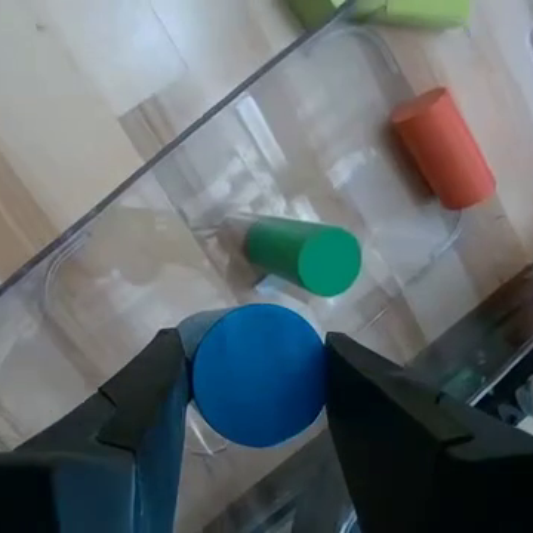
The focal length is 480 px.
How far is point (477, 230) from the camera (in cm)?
30.0
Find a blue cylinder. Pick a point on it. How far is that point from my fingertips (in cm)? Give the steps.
Where the fingertips would meet: at (259, 349), depth ≈ 10.9 cm
Blue cylinder: at (258, 369), depth ≈ 9.6 cm
Forward = object depth - fingertip depth = 9.6 - 10.9 = -1.3 cm
Right of the fingertips ≈ -0.1 cm
Down from the fingertips ≈ 0.2 cm
Straight-line distance = √(forward² + right² + down²) = √((-1.3)² + (-0.1)² + 0.2²) = 1.3 cm
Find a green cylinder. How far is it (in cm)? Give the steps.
Position in the image: (299, 253)
Edges: (296, 285), (308, 220)
Apparent size = √((308 - 296)² + (285 - 220)²) = 66 px
Real size ≈ 2.9 cm
Depth = focal length × real size / apparent size = 480 × 2.9 / 66 = 21.1 cm
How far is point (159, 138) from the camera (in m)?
0.24
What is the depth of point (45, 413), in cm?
24.6
